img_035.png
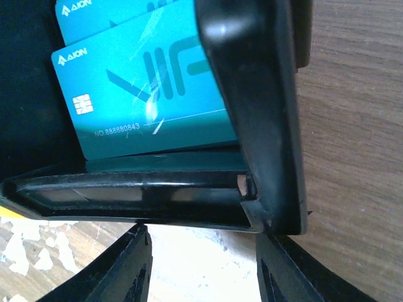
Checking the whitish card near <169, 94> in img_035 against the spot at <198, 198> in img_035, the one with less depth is the spot at <198, 198> in img_035.
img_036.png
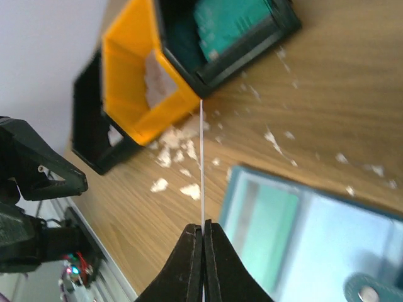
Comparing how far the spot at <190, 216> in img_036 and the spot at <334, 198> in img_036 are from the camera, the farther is the spot at <190, 216> in img_036.
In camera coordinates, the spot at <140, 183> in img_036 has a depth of 38.2 centimeters.
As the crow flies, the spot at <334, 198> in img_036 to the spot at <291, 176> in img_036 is 4.0 centimeters.
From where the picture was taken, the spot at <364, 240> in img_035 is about 8.9 centimeters away.
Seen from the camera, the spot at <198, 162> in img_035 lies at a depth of 8.1 centimeters.
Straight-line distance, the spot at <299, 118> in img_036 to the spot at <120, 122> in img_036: 22.4 centimeters.
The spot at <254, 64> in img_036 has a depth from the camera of 26.8 centimeters.
